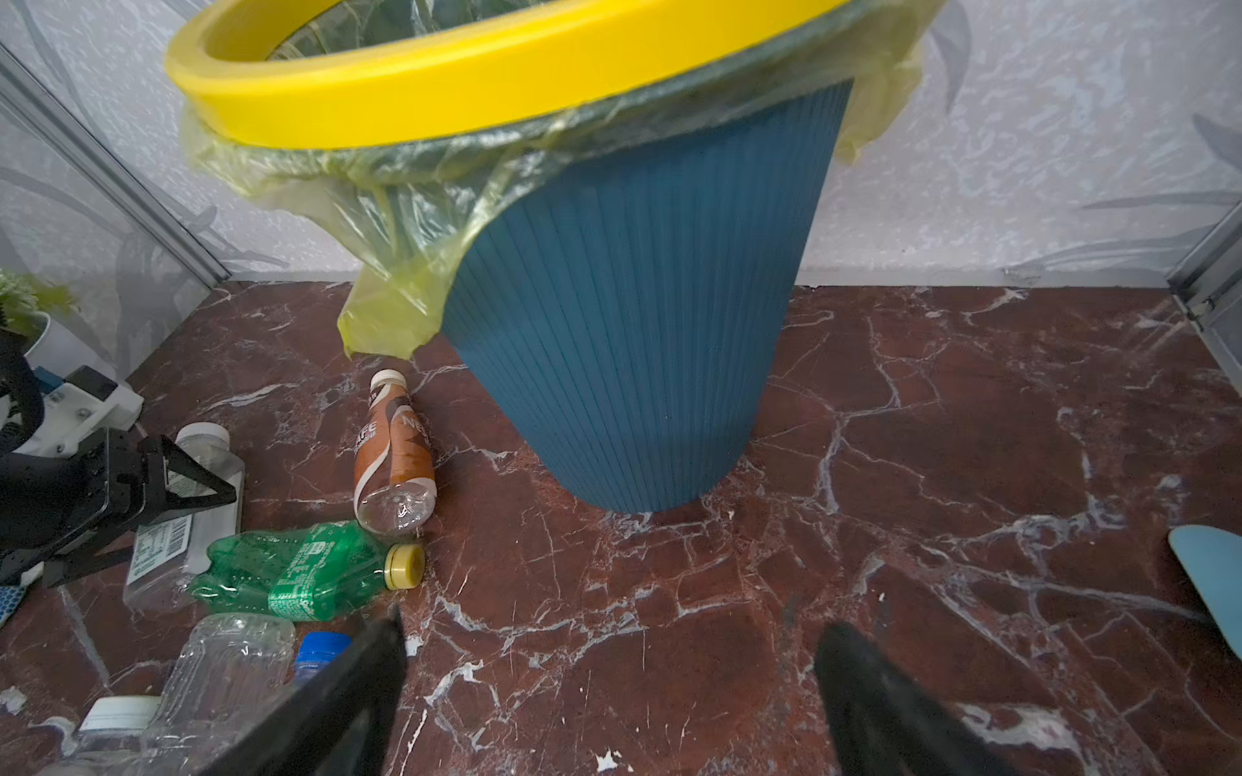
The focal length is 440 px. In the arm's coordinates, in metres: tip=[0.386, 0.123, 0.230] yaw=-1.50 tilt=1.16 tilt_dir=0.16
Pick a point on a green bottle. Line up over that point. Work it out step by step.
Green bottle: at (304, 575)
Where the gripper would land: (673, 723)
Offset right in the picture: about -0.252 m
Offset up in the picture: about 0.085 m
Picture right, in the arm's axes = (cos(yaw), sin(yaw)) = (cos(-1.50), sin(-1.50)) = (0.071, -0.997)
Picture up, in the arm's axes = (-sin(yaw), cos(yaw)) = (0.997, 0.071)
Move = offset right * picture right + offset up * picture up = -0.252 * (0.071, -0.997) + 0.085 * (0.997, 0.071) = (0.067, 0.257) m
New position = tip + move = (0.386, 0.123) + (0.067, 0.257) = (0.453, 0.380) m
Length of the move = sqrt(0.067^2 + 0.257^2) = 0.266 m
Lined up already (within 0.02 m)? 0.266 >= 0.02, so no
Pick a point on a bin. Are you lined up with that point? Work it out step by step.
Bin: at (597, 214)
Where the gripper would land: (673, 723)
Offset right in the picture: about 0.007 m, after correcting for the viewing angle (in raw pixels, the point is left of the landing spot)
Offset up in the picture: about 0.099 m
Picture right, in the arm's axes = (cos(yaw), sin(yaw)) = (cos(-1.50), sin(-1.50)) = (0.071, -0.997)
Picture up, in the arm's axes = (-sin(yaw), cos(yaw)) = (0.997, 0.071)
Move = offset right * picture right + offset up * picture up = 0.007 * (0.071, -0.997) + 0.099 * (0.997, 0.071) = (0.099, 0.000) m
New position = tip + move = (0.386, 0.123) + (0.099, 0.000) = (0.485, 0.123) m
Length of the move = sqrt(0.099^2 + 0.000^2) = 0.099 m
Lined up (within 0.02 m)? 0.099 >= 0.02, so no
